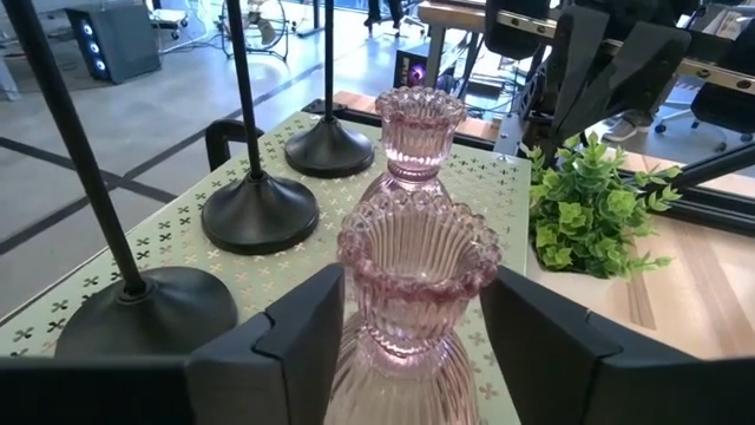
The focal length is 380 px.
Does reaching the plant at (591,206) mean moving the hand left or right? Right.
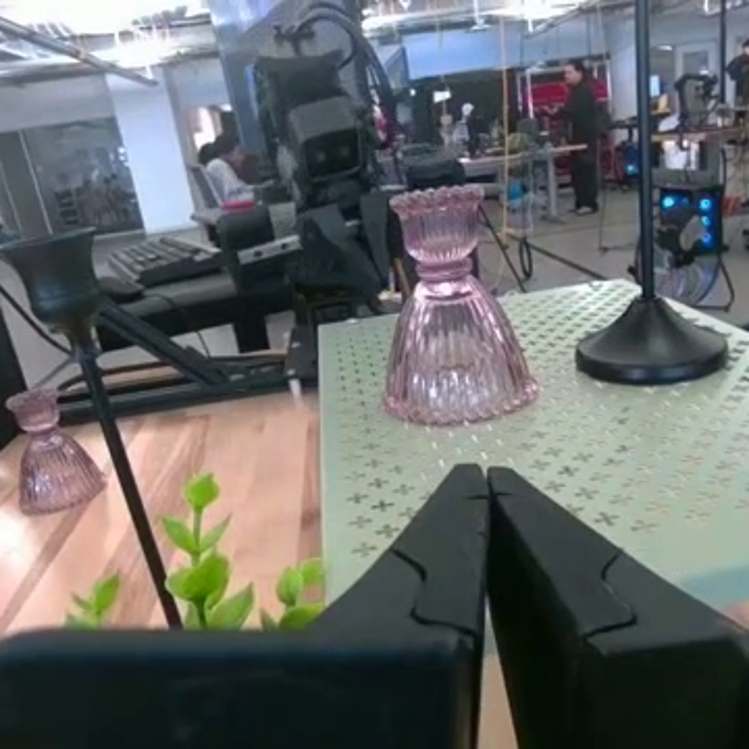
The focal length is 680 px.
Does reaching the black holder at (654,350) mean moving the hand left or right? Right.
